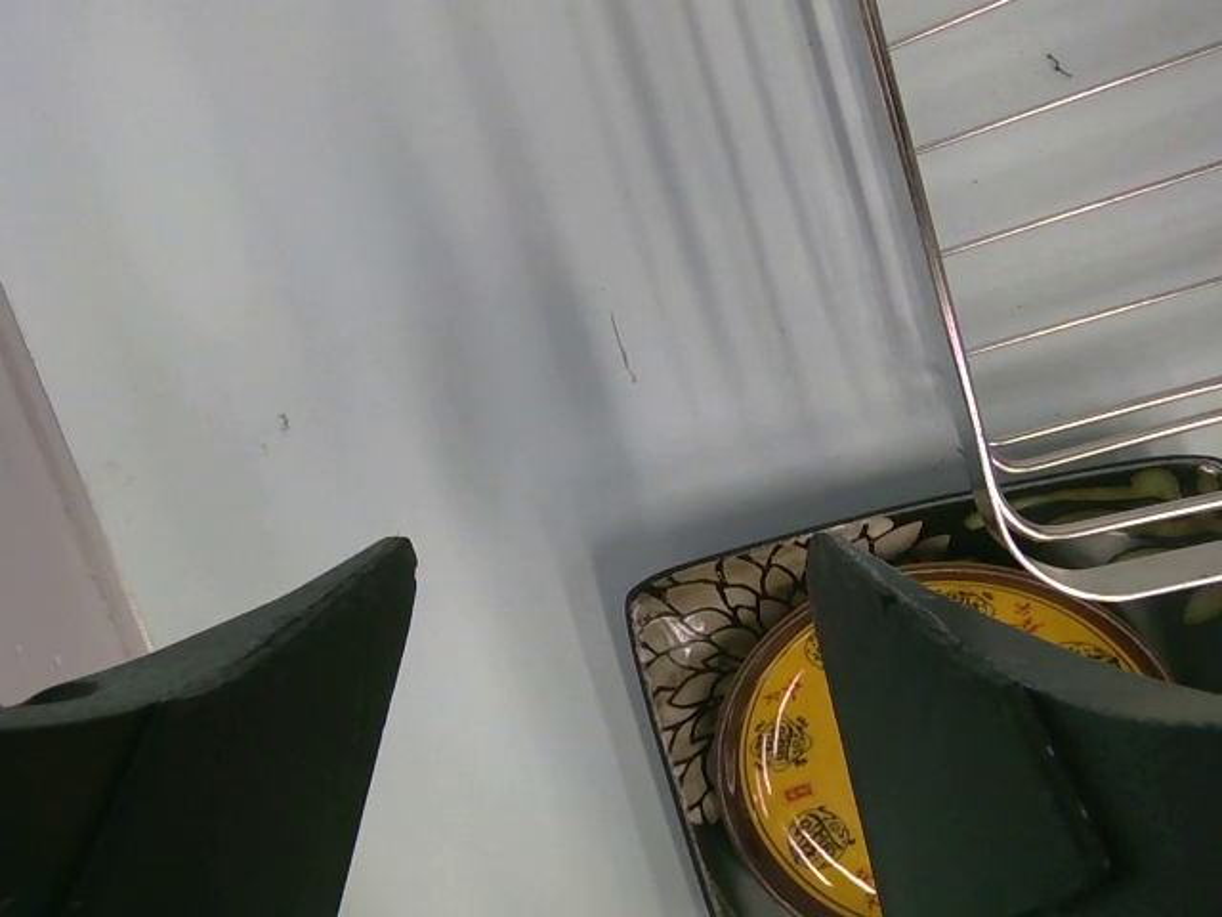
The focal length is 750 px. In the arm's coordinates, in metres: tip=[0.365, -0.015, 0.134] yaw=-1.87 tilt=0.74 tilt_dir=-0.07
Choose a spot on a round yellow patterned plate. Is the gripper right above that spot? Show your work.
Round yellow patterned plate: at (787, 791)
Where the gripper would land: (683, 445)
Error right in the image ≈ 0.040 m
Error up in the image ≈ -0.123 m
Image right, in the arm's axes = (cos(yaw), sin(yaw)) = (cos(-1.87), sin(-1.87)) = (-0.295, -0.956)
Image up, in the arm's axes = (-sin(yaw), cos(yaw)) = (0.956, -0.295)
Move = error right × image right + error up × image up = 0.040 × (-0.295, -0.956) + (-0.123) × (0.956, -0.295) = (-0.129, -0.002) m
New position = tip + move = (0.365, -0.015) + (-0.129, -0.002) = (0.236, -0.017) m
Length of the move = √((-0.129)² + (-0.002)²) = 0.129 m
Lined up (within 0.02 m)? 0.129 ≥ 0.02, so no
